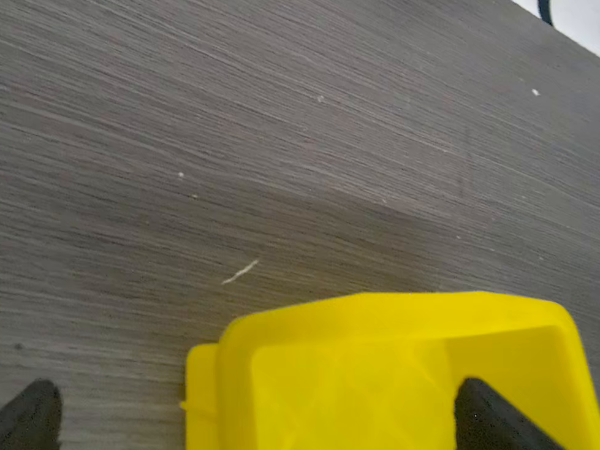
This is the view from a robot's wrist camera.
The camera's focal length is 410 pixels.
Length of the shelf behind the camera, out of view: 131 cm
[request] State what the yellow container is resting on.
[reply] The yellow container is on a grey-brown wood-grain surface.
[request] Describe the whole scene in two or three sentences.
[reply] A bright yellow plastic container with a raised rim sits on a grey-brown surface with a wood-grain look. Dark gripper tips show at the lower left and lower right, and the surface has a few small pale specks and marks. A bit of something white with a dark strip is visible in the top right corner.
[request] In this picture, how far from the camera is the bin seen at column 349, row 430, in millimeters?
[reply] 228
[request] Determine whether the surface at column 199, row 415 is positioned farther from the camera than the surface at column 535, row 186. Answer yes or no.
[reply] No.
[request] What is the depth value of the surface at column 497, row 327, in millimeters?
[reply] 188
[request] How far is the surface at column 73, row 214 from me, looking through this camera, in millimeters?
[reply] 178
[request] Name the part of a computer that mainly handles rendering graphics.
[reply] The graphics processing unit (GPU)
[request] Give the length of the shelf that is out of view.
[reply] The shelf is 131 cm long.
